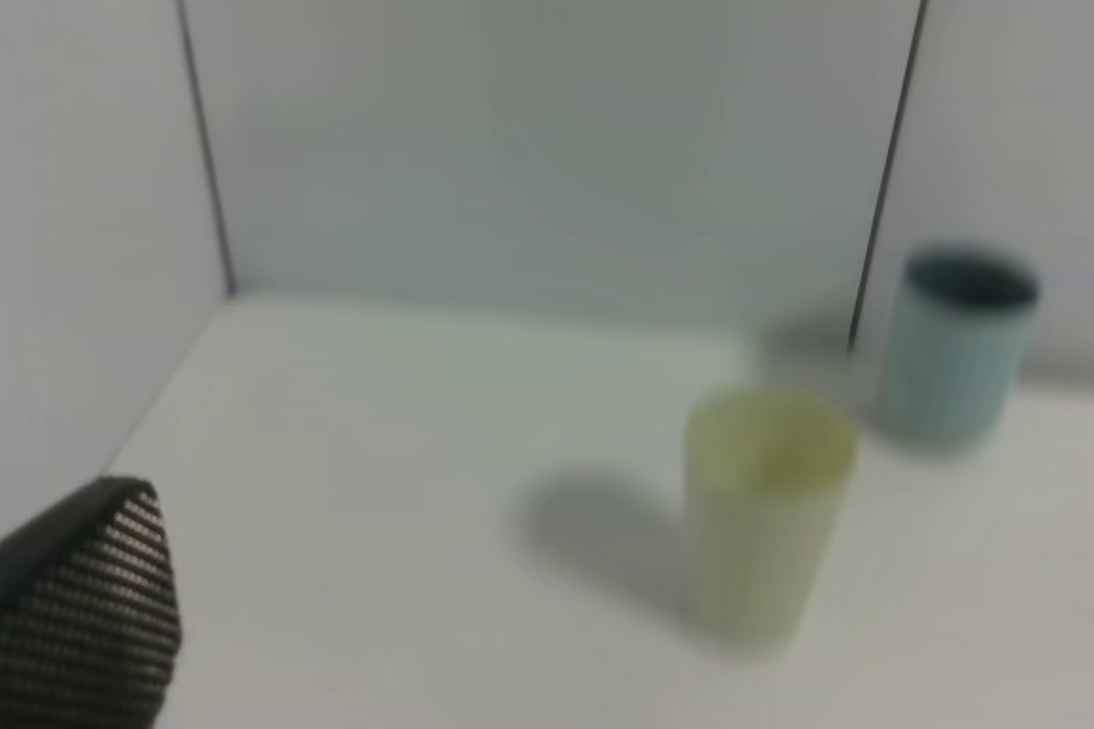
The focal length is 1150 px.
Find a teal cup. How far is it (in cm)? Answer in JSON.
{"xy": [955, 378], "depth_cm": 57.2}
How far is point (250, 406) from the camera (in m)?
0.62
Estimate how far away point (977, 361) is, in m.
0.56
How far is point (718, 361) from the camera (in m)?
0.67
